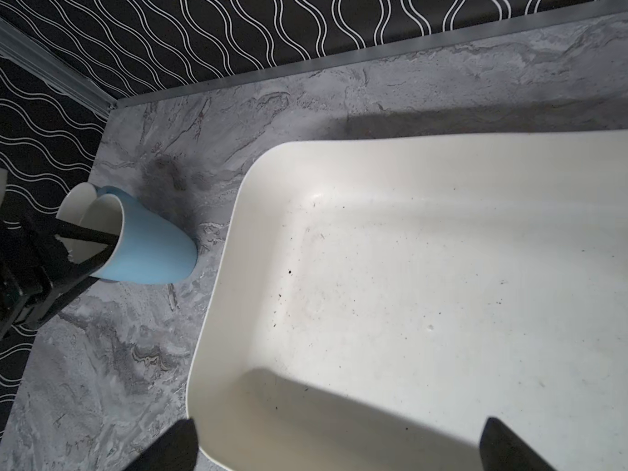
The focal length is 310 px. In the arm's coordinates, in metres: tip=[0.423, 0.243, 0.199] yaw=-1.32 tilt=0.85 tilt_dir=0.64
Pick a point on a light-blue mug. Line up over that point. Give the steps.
Light-blue mug: at (155, 252)
Going straight down, the gripper lands at: (423, 390)
Error right in the image ≈ -0.270 m
Error up in the image ≈ 0.133 m
Image right, in the arm's axes = (cos(yaw), sin(yaw)) = (cos(-1.32), sin(-1.32)) = (0.248, -0.969)
Image up, in the arm's axes = (-sin(yaw), cos(yaw)) = (0.969, 0.248)
Move = error right * image right + error up * image up = -0.270 * (0.248, -0.969) + 0.133 * (0.969, 0.248) = (0.062, 0.295) m
Goal = tip + move = (0.423, 0.243) + (0.062, 0.295) = (0.485, 0.538) m
Distance to move = sqrt(0.062^2 + 0.295^2) = 0.301 m
Already lined up (within 0.02 m)? 0.301 >= 0.02, so no
